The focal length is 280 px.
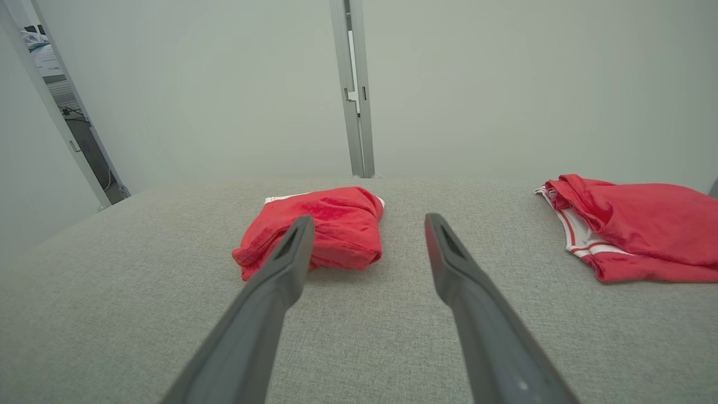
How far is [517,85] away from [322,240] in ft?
2.249

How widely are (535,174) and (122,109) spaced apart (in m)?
1.398

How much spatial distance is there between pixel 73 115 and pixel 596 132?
1733 mm

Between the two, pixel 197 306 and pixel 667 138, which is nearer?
pixel 197 306

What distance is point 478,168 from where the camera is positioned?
0.804m

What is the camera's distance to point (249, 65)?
808 mm

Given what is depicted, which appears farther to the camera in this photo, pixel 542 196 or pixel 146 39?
pixel 146 39

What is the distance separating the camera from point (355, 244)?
0.860 ft

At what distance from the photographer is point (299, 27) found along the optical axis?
0.732m

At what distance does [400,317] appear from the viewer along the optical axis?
0.243 m

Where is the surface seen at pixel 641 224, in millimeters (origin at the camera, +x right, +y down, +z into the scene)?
(297, 25, 280)

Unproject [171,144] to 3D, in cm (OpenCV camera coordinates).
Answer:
(-68.4, -20.7, 100.0)

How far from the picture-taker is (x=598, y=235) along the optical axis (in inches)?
10.92

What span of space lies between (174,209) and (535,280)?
558 mm

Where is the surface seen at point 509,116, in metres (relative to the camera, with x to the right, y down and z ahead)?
(0.396, -0.220, 0.722)

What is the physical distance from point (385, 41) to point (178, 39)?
2.048 ft

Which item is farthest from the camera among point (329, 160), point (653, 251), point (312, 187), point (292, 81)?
point (329, 160)

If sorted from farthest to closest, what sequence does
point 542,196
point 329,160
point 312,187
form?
point 329,160 → point 312,187 → point 542,196

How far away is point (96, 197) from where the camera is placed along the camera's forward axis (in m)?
0.888

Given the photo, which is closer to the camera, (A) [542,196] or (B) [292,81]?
(A) [542,196]

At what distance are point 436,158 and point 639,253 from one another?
0.588m

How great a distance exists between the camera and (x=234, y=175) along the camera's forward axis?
1.006 m

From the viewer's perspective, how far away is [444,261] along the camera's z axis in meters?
0.085
